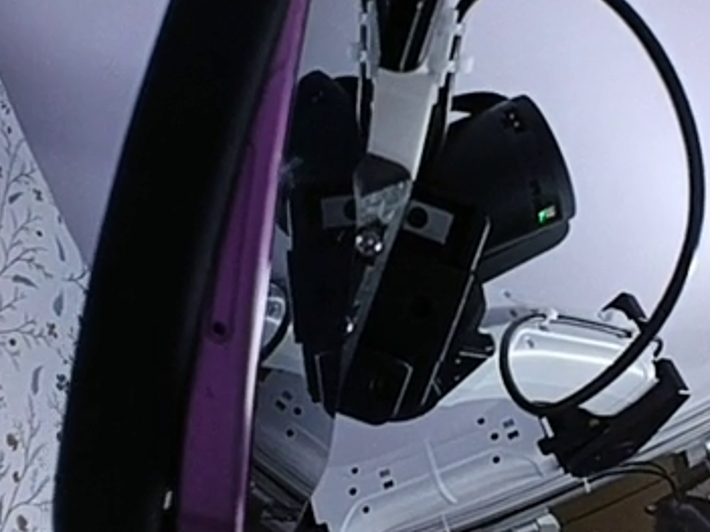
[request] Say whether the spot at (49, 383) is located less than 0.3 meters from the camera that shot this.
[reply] no
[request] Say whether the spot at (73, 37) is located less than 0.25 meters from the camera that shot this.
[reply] no
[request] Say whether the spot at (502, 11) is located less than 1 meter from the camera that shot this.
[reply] yes
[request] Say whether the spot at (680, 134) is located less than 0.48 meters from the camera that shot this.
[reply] no
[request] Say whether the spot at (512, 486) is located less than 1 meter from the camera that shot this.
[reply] yes
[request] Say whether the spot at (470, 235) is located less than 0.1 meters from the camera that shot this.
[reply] no
